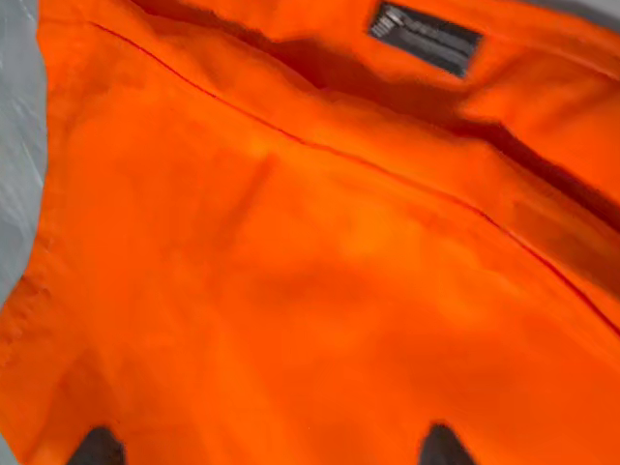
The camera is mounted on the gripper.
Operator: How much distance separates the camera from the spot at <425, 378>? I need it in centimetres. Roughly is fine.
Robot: 23 centimetres, roughly.
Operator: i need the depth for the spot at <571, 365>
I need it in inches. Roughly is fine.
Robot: About 8 inches from the camera.
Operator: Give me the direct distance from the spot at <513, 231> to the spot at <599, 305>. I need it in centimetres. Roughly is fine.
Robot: That's roughly 3 centimetres.
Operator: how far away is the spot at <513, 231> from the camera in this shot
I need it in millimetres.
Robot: Roughly 187 millimetres from the viewpoint.
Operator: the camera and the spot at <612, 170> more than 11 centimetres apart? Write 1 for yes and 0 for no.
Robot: 1
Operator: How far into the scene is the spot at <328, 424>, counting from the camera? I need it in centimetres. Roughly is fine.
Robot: Close to 27 centimetres.
